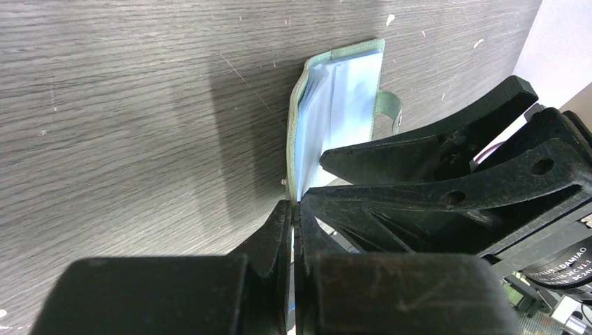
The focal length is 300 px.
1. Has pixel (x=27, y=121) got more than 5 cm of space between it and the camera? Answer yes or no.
Yes.
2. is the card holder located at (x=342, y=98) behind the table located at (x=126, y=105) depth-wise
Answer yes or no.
Yes.
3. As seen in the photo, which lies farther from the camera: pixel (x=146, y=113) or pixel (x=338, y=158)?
Pixel (x=338, y=158).
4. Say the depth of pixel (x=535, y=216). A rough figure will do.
11 cm.
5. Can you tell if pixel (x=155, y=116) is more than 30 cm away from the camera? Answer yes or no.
No.
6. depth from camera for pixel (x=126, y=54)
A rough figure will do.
11 cm.
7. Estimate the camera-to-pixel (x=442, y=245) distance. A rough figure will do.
15 cm.
